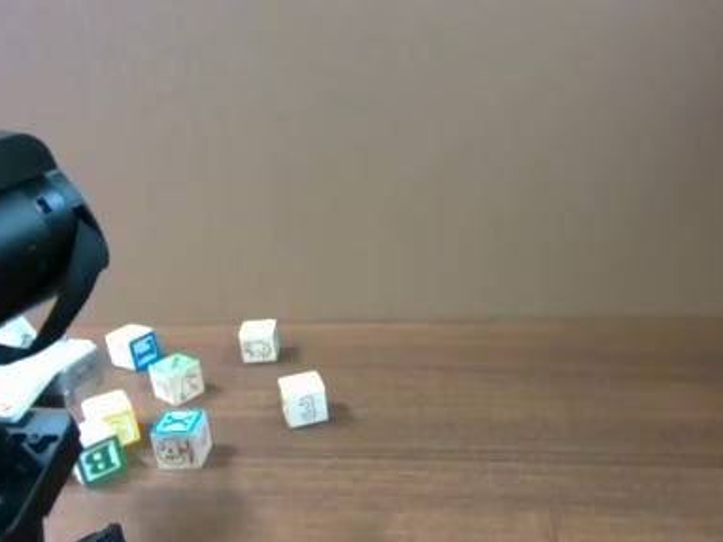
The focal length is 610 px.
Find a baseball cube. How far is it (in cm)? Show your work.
Location: (184, 427)
Opposite edges: (151, 439), (210, 439)
Size in the image = 210 - 151 = 59 px
Actual size ≈ 3.8 cm
Distance = focal length · actual size / size in the image = 610 · 3.8 / 59 = 39.3 cm
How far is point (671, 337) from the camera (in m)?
0.590
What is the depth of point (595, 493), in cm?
38.6
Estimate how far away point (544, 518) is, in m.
0.367
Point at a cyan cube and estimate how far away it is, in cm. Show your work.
Location: (133, 342)
Opposite edges: (111, 353), (156, 341)
Size in the image = √((156 - 111)² + (353 - 341)²) = 47 px
Actual size ≈ 4.1 cm
Distance = focal length · actual size / size in the image = 610 · 4.1 / 47 = 53.2 cm
